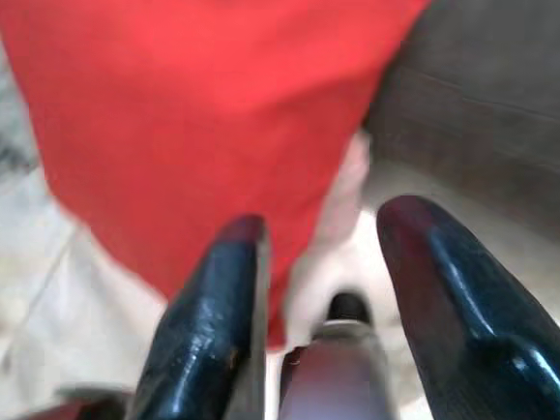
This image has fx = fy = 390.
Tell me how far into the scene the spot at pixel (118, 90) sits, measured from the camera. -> 29.3 cm
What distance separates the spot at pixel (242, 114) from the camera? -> 25.9 cm
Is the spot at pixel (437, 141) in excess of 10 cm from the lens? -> Yes
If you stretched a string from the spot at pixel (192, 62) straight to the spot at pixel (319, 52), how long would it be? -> 8.5 cm
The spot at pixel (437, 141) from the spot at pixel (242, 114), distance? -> 16.8 cm
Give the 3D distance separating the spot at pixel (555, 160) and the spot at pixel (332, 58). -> 17.5 cm
